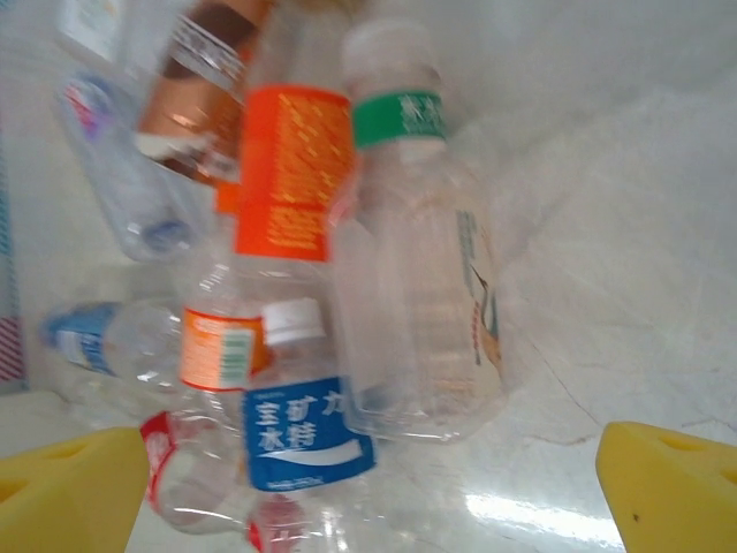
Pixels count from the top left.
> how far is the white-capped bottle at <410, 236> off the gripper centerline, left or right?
right by 1.6 cm
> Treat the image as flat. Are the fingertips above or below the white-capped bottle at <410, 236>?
below
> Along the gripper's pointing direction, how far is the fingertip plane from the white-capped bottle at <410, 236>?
9.4 cm
